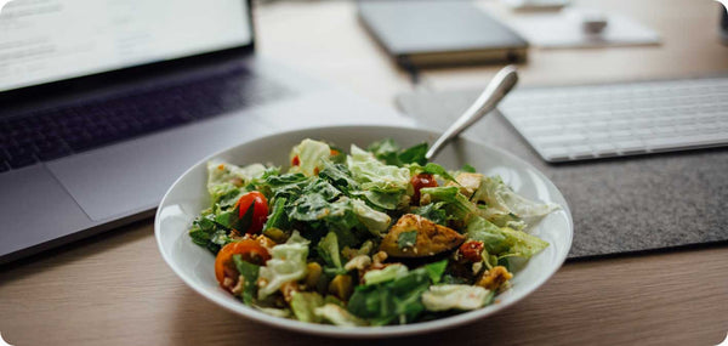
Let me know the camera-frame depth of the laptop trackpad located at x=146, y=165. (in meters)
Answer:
0.487
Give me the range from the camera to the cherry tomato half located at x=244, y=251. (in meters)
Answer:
0.367
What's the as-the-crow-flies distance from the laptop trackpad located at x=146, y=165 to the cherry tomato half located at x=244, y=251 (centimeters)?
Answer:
15.5
